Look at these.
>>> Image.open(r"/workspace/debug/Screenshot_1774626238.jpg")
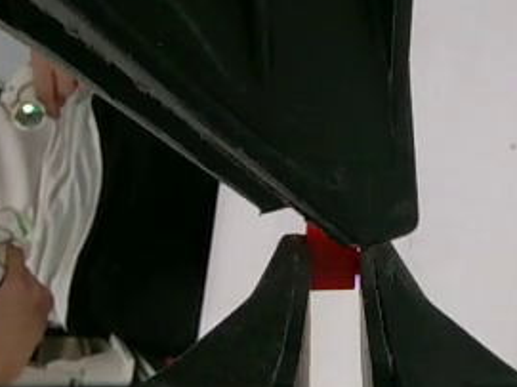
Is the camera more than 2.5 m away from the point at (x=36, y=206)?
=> No.
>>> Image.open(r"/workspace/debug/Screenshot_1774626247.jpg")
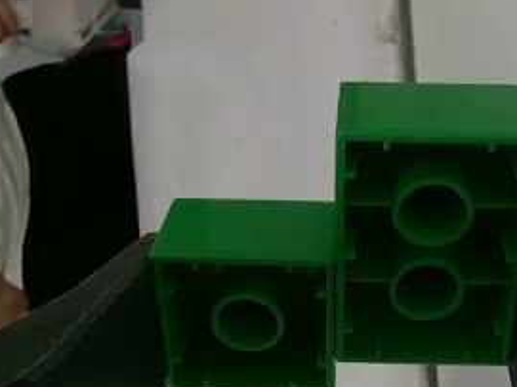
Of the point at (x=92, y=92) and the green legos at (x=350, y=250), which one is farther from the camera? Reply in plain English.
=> Between the green legos at (x=350, y=250) and the point at (x=92, y=92), the greater distance from the camera belongs to the point at (x=92, y=92).
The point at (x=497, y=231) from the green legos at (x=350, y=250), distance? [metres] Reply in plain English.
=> Measured point to point, the point at (x=497, y=231) and the green legos at (x=350, y=250) are 0.026 m apart.
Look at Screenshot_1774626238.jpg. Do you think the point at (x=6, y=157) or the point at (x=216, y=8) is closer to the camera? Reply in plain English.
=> Comparing the point at (x=6, y=157) and the point at (x=216, y=8), the smaller distance from the camera belongs to the point at (x=216, y=8).
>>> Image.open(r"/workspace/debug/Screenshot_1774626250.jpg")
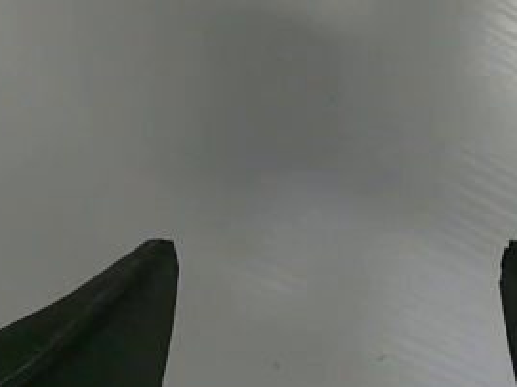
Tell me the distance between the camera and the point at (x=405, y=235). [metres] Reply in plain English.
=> The distance between the lens and the point at (x=405, y=235) is 0.273 m.
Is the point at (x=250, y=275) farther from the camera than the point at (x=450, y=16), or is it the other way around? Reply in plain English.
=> Looking at the point at (x=250, y=275) and the point at (x=450, y=16), the one further back is the point at (x=250, y=275).
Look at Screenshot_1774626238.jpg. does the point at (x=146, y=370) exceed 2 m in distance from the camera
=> No.
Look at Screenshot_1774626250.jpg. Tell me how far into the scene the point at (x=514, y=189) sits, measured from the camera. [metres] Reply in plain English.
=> Seen from the camera, the point at (x=514, y=189) lies at a depth of 0.260 m.
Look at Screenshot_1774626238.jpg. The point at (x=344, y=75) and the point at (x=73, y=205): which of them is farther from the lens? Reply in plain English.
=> In terms of distance to the camera, between the point at (x=344, y=75) and the point at (x=73, y=205) the larger belongs to the point at (x=73, y=205).
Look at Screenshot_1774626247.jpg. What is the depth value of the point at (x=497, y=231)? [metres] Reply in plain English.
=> The scene depth at the point at (x=497, y=231) is 0.125 m.
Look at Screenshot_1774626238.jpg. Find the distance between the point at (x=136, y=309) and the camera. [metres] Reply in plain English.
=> The range from the camera to the point at (x=136, y=309) is 1.115 m.
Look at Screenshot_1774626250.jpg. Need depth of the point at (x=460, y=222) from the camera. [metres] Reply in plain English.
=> Measured from the camera, the point at (x=460, y=222) is 0.267 m away.
